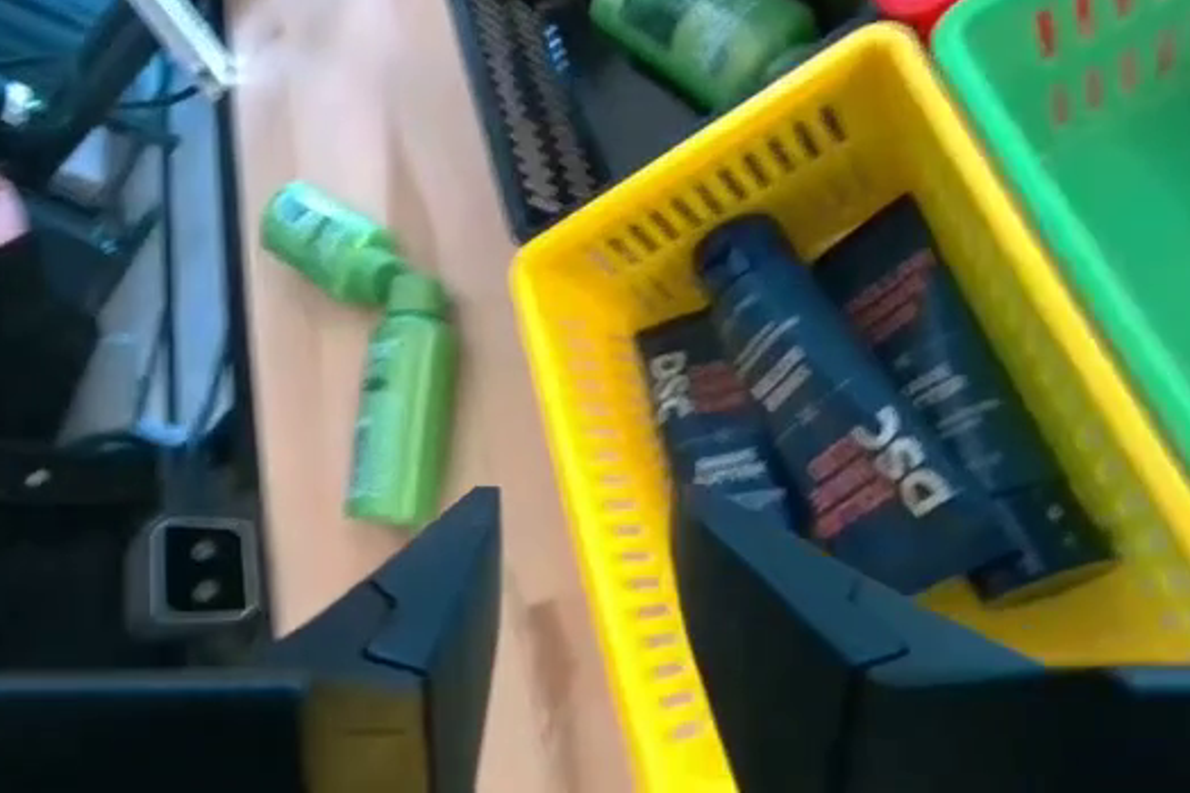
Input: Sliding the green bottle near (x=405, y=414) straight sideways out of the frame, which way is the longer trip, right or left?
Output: Right.
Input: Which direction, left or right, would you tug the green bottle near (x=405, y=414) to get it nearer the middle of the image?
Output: Right.
